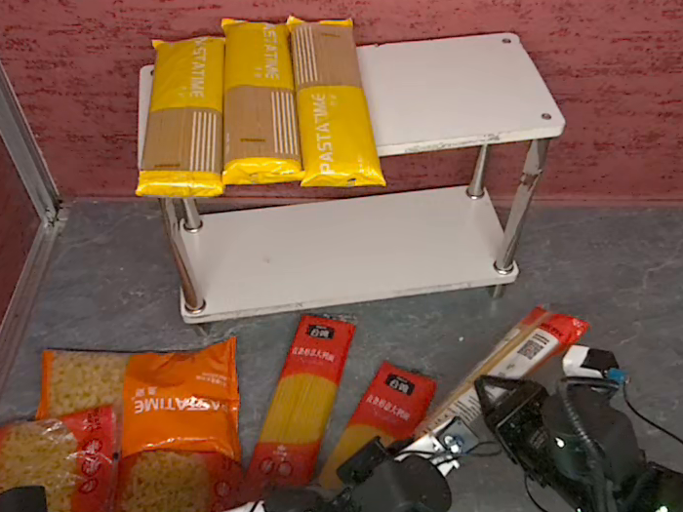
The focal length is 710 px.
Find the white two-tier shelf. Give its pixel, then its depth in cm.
(482, 92), 87.1 cm
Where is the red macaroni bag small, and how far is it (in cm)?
(70, 457), 86.5 cm
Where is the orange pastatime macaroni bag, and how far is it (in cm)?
(185, 391), 93.1 cm
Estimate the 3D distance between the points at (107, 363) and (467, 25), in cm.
68.8
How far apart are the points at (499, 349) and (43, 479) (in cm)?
56.9
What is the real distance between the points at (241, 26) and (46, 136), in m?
0.442
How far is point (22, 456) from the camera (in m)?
0.887
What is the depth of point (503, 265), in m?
1.055
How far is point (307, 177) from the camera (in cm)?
75.5
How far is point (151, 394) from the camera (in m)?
0.922
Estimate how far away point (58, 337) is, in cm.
106.0
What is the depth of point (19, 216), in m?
1.191
